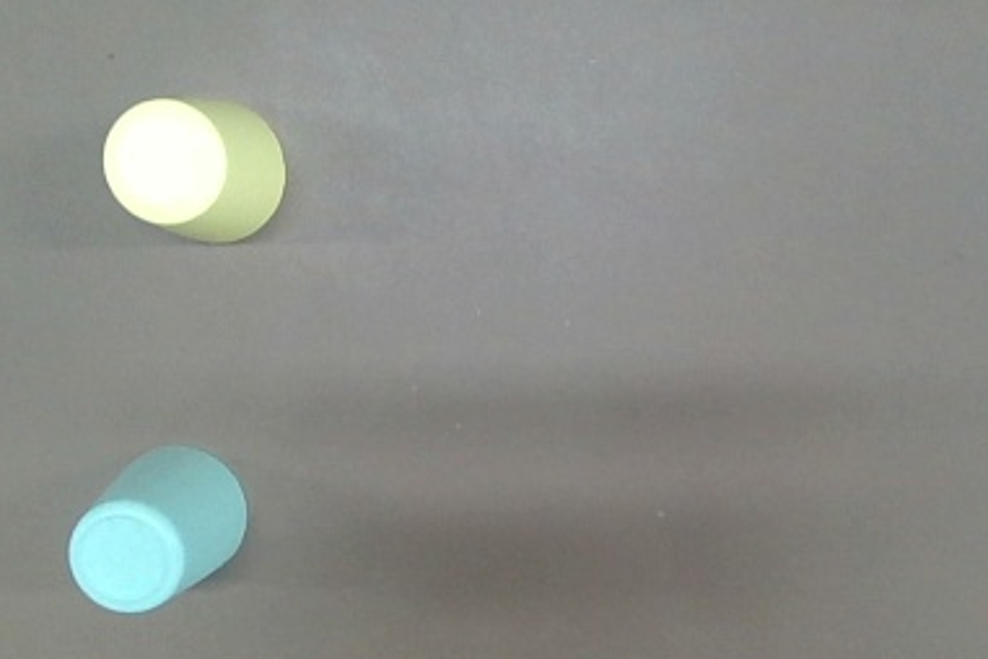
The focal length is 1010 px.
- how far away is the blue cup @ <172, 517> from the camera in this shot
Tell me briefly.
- Roughly 19.1 inches from the viewpoint.
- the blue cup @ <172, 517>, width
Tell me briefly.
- About 2.5 inches, judging by the image.
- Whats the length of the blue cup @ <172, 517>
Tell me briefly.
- 3.8 inches or so.
